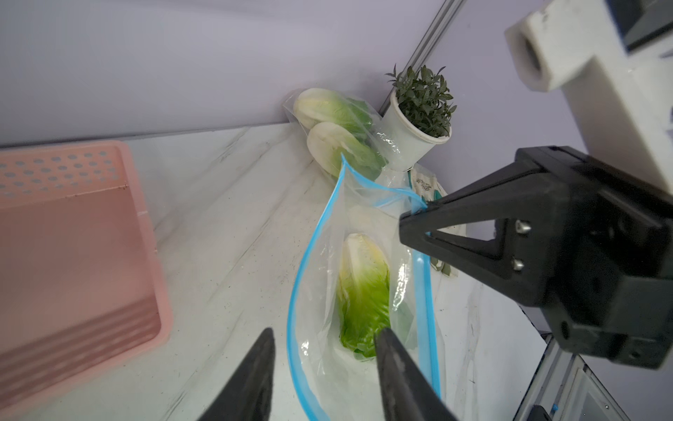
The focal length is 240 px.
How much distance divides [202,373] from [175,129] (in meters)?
0.407

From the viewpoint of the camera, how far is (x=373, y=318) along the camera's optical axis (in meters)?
0.329

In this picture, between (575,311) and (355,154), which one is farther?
(355,154)

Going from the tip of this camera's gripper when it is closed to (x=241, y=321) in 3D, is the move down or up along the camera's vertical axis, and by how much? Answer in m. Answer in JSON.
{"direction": "down", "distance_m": 0.103}

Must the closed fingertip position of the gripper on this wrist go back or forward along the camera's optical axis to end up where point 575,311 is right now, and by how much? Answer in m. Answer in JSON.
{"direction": "forward", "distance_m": 0.019}

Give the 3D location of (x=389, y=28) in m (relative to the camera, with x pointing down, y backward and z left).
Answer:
(-0.384, -0.541, -0.133)

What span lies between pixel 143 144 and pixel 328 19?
0.402 metres

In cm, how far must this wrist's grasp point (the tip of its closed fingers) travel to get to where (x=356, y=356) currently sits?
31.8

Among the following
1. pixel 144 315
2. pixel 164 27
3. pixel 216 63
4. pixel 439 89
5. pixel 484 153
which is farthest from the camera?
pixel 484 153

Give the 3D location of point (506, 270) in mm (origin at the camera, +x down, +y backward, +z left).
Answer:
(35, -140, -104)

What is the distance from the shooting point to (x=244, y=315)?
0.345 metres

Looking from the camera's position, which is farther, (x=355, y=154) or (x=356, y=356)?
(x=355, y=154)

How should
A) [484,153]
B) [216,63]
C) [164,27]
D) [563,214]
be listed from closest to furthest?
[563,214]
[164,27]
[216,63]
[484,153]

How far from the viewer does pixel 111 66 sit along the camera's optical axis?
1.114ft

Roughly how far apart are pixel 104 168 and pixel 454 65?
2.446ft

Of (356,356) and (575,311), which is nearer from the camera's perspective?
(575,311)

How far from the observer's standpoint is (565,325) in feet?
0.389

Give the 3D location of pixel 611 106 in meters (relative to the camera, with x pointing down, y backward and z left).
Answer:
(-0.039, -0.099, -0.117)

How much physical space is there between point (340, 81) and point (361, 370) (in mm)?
583

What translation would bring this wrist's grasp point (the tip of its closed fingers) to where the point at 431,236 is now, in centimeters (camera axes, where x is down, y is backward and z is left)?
(-3.2, -6.9, -6.9)

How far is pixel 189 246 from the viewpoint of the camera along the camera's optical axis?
363 millimetres

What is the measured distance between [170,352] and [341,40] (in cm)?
58.8

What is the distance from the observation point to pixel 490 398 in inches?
16.72

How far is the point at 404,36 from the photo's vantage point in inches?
23.10

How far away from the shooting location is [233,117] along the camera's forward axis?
1.688 ft

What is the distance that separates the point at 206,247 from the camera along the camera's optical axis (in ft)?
1.218

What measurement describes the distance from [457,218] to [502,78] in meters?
0.569
